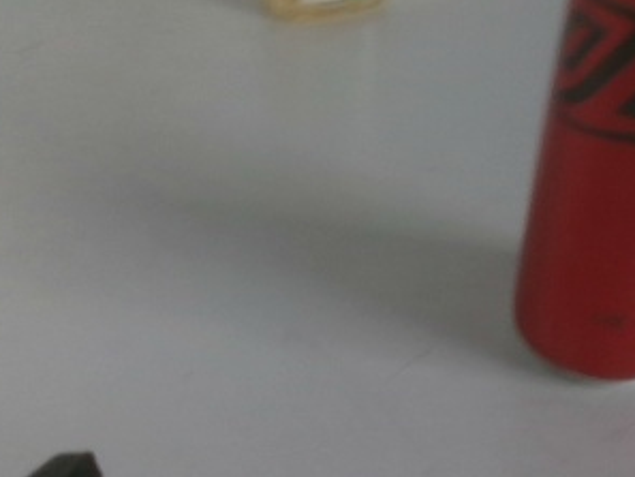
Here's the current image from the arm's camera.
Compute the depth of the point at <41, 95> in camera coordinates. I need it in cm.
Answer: 42.5 centimeters
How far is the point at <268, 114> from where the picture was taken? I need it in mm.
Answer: 406 millimeters
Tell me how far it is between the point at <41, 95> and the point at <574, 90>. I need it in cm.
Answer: 26.3 centimeters
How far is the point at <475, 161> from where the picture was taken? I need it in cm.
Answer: 37.4 centimeters
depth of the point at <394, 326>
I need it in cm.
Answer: 30.5 centimeters
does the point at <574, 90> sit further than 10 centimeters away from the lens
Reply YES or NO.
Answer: YES
